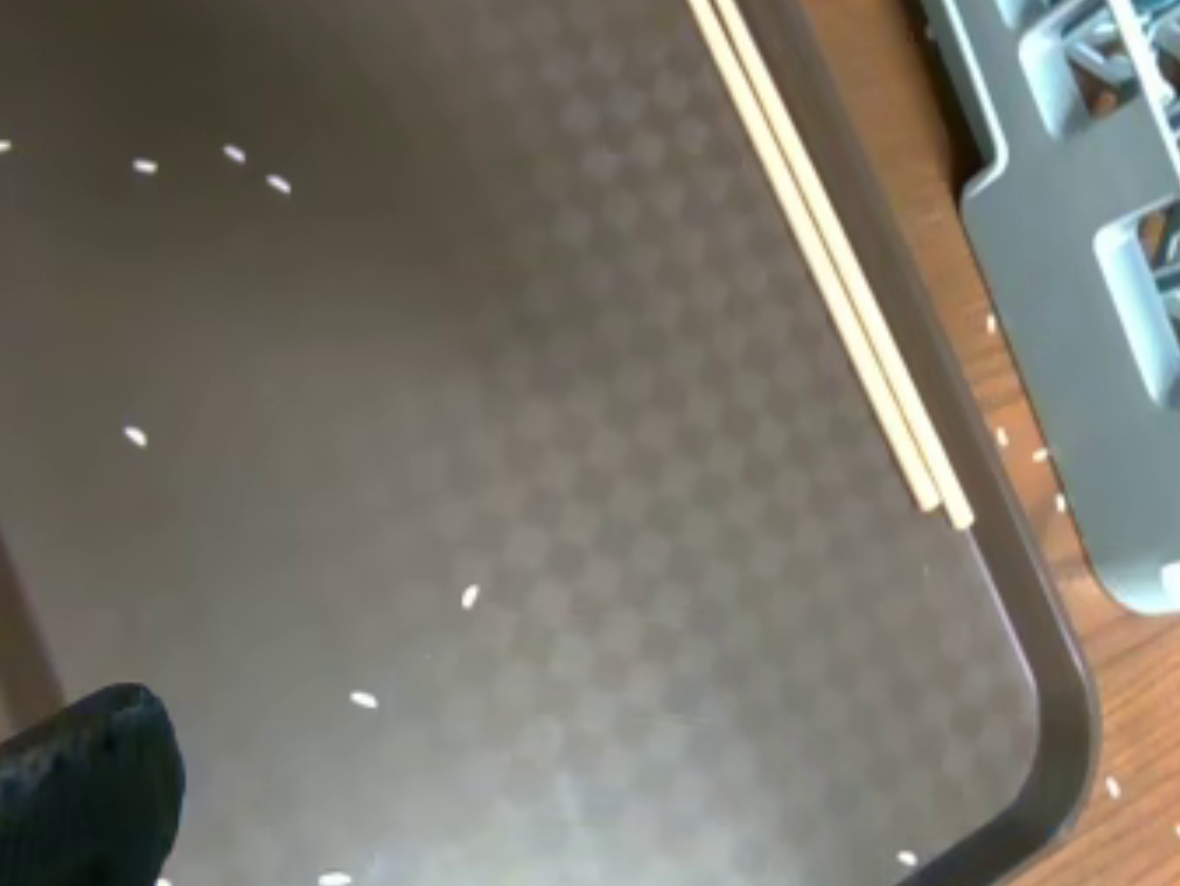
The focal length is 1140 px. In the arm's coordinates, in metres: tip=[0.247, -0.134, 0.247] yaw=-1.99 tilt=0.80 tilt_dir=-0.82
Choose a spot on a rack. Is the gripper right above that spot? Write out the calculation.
Rack: at (1171, 495)
Going straight down, the gripper lands at: (388, 672)
Gap right in the picture ≈ 0.235 m
Gap up in the picture ≈ 0.055 m
Picture right, in the arm's axes = (cos(yaw), sin(yaw)) = (cos(-1.99), sin(-1.99)) = (-0.407, -0.913)
Picture up, in the arm's axes = (-sin(yaw), cos(yaw)) = (0.913, -0.407)
Move = gap right × picture right + gap up × picture up = 0.235 × (-0.407, -0.913) + 0.055 × (0.913, -0.407) = (-0.045, -0.237) m
Target = tip + move = (0.247, -0.134) + (-0.045, -0.237) = (0.202, -0.371) m
Length of the move = √((-0.045)² + (-0.237)²) = 0.241 m
Lined up (within 0.02 m)? 0.241 ≥ 0.02, so no
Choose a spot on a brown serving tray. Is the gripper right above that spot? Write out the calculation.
Brown serving tray: at (397, 306)
Going straight down, the gripper lands at: (388, 672)
Gap right in the picture ≈ -0.006 m
Gap up in the picture ≈ 0.108 m
Picture right, in the arm's axes = (cos(yaw), sin(yaw)) = (cos(-1.99), sin(-1.99)) = (-0.407, -0.913)
Picture up, in the arm's axes = (-sin(yaw), cos(yaw)) = (0.913, -0.407)
Move = gap right × picture right + gap up × picture up = -0.006 × (-0.407, -0.913) + 0.108 × (0.913, -0.407) = (0.101, -0.038) m
Target = tip + move = (0.247, -0.134) + (0.101, -0.038) = (0.348, -0.172) m
Length of the move = √(0.101² + (-0.038)²) = 0.108 m
Lined up (within 0.02 m)? 0.108 ≥ 0.02, so no
